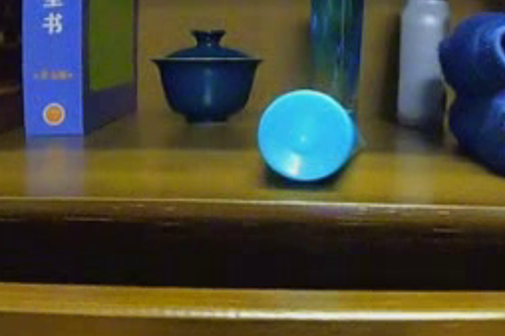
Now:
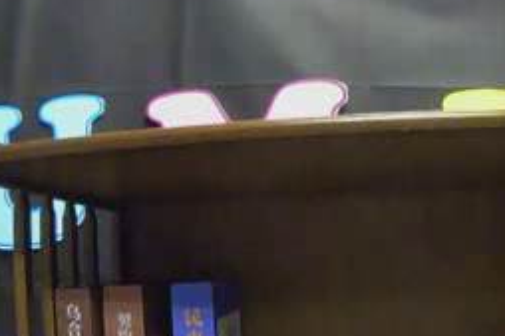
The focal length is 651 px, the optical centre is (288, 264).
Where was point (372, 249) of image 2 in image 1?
out of view
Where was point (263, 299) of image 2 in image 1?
out of view
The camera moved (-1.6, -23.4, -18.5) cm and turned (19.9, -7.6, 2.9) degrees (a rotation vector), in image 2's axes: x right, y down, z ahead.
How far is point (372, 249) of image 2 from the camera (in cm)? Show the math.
Same point in image 1: out of view, so can't triangulate
Estimated depth ≈ 72.5 cm
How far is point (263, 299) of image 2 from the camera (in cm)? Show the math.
Same point in image 1: out of view, so can't triangulate
Estimated depth ≈ 74.0 cm
